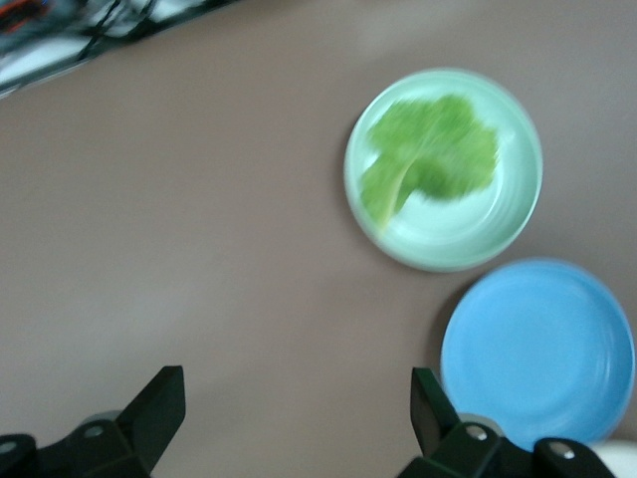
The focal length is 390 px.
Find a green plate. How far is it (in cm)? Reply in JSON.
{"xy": [456, 234], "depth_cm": 40.2}
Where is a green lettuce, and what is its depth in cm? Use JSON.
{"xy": [436, 149], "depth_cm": 38.7}
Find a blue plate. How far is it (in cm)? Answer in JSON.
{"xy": [538, 348], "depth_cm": 40.3}
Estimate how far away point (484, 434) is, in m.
0.10
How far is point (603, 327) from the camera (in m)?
0.40
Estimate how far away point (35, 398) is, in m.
0.39
